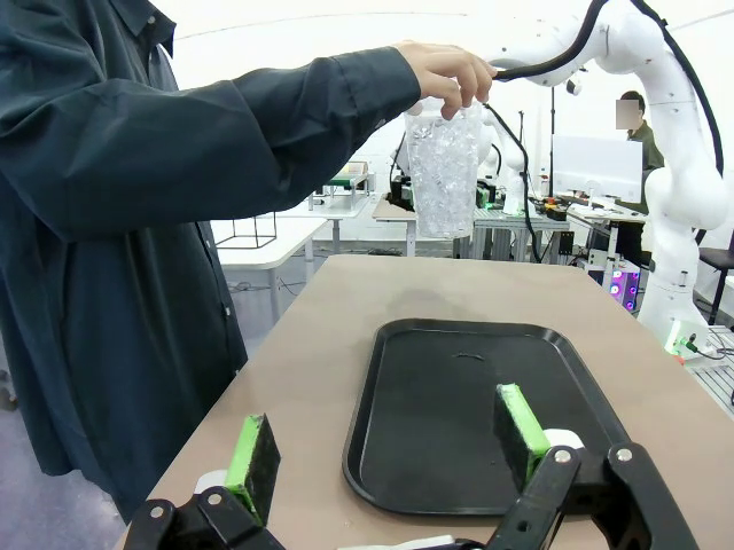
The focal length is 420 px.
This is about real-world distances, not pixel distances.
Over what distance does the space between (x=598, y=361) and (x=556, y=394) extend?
0.120 meters

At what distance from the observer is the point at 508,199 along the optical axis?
231.5 cm

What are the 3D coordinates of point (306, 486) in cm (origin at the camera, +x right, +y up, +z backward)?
(-5.1, -16.7, -30.8)

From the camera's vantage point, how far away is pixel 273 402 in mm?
419

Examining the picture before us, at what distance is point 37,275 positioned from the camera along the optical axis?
283mm

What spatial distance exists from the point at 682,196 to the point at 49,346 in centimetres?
95.6

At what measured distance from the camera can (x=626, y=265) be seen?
2.415 metres

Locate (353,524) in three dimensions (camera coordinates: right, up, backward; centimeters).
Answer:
(-1.1, -17.9, -27.2)

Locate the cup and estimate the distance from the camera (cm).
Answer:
(445, 173), 63.4 cm

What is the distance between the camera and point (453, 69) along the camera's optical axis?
14.06 inches

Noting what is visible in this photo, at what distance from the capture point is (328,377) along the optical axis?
1.534 feet

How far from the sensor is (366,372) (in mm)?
447

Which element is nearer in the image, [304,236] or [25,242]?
[25,242]

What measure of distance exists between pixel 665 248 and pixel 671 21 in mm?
3859

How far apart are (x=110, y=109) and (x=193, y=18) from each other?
13.954 feet

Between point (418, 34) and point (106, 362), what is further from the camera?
point (418, 34)

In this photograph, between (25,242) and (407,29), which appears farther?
(407,29)

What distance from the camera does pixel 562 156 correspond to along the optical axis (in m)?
2.295
